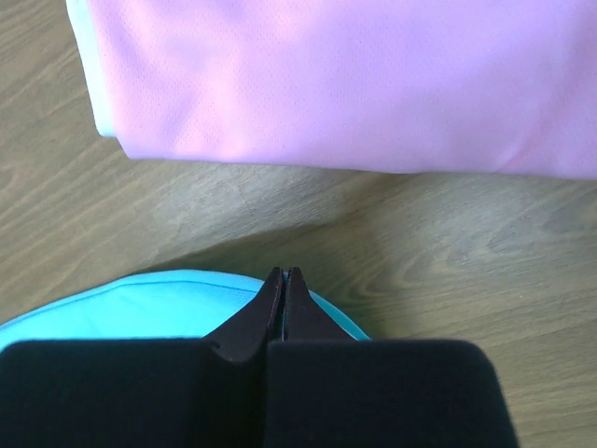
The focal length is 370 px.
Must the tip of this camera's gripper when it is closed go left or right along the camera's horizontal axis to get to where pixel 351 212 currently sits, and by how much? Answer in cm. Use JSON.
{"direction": "right", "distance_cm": 3.3}

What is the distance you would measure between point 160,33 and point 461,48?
0.350 feet

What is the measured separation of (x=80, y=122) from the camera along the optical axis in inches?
8.47

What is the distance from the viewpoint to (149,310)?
0.826ft

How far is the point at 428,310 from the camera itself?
205mm

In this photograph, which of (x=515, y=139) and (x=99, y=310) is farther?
(x=99, y=310)

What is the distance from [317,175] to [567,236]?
0.412 ft

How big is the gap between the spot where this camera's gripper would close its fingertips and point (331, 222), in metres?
0.06

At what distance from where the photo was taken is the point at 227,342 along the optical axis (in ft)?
0.25

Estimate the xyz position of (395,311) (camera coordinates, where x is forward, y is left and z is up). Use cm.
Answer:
(21.0, -5.5, -4.9)

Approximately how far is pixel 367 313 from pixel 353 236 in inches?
1.92

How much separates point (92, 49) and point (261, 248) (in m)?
0.13

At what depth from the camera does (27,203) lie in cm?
24.7

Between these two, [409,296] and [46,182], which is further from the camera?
[46,182]

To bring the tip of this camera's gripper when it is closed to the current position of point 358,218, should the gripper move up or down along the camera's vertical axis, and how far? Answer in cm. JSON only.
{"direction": "up", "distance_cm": 2.3}

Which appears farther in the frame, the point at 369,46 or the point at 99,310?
the point at 99,310

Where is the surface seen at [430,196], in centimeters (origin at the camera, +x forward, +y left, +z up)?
(18.4, -6.5, 1.5)

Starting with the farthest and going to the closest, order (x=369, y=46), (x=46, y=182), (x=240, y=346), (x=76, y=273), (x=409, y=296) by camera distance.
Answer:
(x=76, y=273) → (x=46, y=182) → (x=409, y=296) → (x=369, y=46) → (x=240, y=346)

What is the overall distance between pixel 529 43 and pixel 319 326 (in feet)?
0.35

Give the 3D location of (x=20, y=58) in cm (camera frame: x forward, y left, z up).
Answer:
(20.9, 16.2, 9.7)

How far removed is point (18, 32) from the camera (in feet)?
0.67

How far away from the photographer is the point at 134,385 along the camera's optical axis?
3.1 cm

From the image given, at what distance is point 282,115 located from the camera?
0.14 metres

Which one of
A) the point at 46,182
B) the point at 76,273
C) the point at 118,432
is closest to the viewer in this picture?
the point at 118,432

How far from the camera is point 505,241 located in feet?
0.60

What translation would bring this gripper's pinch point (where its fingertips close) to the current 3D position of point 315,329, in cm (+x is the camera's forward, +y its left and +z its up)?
(-6.5, -0.9, -0.4)

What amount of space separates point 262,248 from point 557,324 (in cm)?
16.4
